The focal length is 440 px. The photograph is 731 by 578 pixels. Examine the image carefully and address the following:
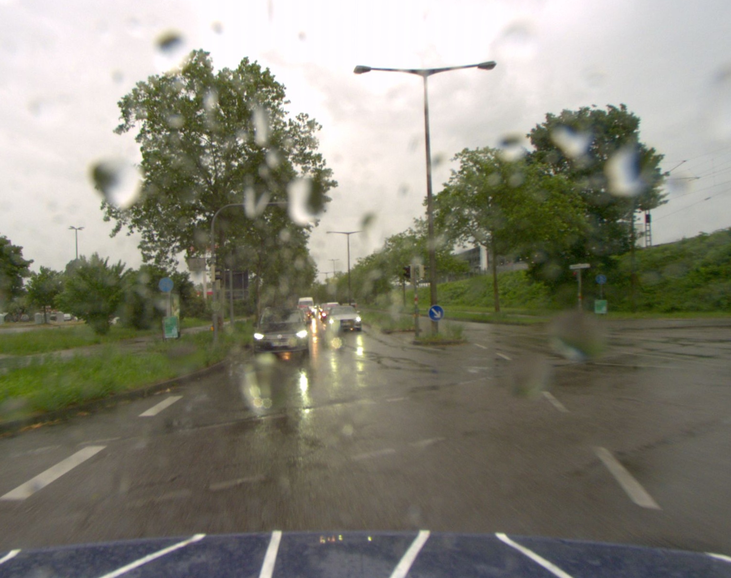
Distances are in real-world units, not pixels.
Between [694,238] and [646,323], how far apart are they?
20.2 metres

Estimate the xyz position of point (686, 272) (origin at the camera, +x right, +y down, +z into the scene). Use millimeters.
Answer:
(22187, -1004, 37027)

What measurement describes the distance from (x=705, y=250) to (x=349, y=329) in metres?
30.2

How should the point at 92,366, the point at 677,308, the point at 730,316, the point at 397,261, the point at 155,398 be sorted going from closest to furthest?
1. the point at 155,398
2. the point at 92,366
3. the point at 730,316
4. the point at 677,308
5. the point at 397,261

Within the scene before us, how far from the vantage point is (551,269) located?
4513 centimetres

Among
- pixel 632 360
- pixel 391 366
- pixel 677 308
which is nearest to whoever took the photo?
pixel 391 366

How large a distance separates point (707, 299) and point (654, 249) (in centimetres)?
1523

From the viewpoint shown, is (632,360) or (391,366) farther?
(632,360)

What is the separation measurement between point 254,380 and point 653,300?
3434cm

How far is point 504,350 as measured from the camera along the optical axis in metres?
15.6

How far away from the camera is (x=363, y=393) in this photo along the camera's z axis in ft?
27.6

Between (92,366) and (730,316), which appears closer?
(92,366)

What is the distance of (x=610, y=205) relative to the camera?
136 feet

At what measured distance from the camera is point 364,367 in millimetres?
11702

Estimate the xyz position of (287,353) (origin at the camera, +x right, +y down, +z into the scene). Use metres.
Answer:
(-2.67, 2.10, 13.93)

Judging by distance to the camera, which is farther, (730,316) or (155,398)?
(730,316)

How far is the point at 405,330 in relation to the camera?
22429 mm

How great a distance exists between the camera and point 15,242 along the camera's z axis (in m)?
24.0

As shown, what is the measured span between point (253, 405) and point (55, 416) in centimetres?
312

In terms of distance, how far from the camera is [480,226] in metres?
36.4

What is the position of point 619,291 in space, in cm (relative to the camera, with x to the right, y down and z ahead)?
(2054, 35, 4216)

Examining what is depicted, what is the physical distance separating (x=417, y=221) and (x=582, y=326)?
30144 millimetres

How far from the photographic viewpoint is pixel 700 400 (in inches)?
318
